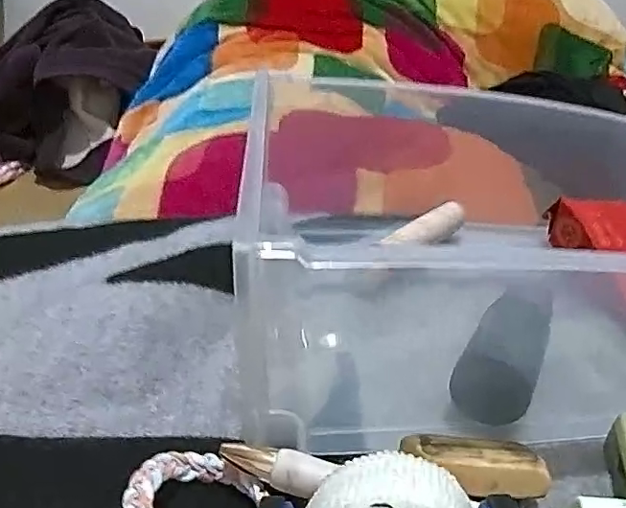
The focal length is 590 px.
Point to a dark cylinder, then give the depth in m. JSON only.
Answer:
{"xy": [504, 360], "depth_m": 0.151}

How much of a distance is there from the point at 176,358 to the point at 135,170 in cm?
34.9

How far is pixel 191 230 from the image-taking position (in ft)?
0.920

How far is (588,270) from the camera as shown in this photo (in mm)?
134

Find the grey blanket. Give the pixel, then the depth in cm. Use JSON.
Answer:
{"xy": [6, 418], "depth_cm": 17.0}

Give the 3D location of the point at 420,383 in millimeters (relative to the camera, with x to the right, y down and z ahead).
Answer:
(29, 35, 153)

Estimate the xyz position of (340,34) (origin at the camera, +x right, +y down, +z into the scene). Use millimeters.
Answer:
(30, -301, 765)

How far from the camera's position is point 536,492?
0.472ft

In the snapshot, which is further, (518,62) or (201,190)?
(518,62)

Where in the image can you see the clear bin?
(562,284)

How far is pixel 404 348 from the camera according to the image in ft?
0.476

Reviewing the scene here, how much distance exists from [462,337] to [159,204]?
33.3 centimetres

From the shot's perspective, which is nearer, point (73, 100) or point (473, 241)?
point (473, 241)

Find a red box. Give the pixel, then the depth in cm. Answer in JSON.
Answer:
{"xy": [610, 226], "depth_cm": 26.4}

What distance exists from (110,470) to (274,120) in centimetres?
17.0

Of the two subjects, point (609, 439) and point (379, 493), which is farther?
point (609, 439)

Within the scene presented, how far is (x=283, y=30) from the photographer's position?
758 millimetres

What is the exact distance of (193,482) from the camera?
0.157 metres

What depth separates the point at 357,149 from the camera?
0.279 metres

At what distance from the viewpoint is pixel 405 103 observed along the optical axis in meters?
0.268

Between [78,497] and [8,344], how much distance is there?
3.12 inches
